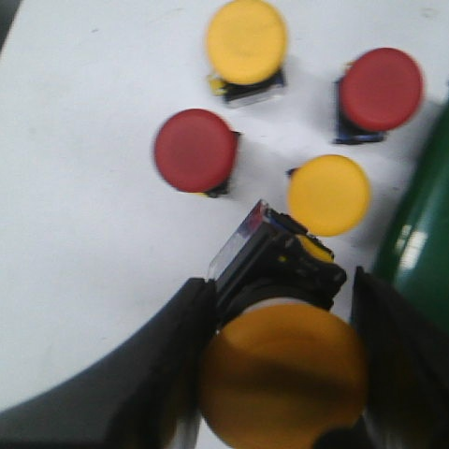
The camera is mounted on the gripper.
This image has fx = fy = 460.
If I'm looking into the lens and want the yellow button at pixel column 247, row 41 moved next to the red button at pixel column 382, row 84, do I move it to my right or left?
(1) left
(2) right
1
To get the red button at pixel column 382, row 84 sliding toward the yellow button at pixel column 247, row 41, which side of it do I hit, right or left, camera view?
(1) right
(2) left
1
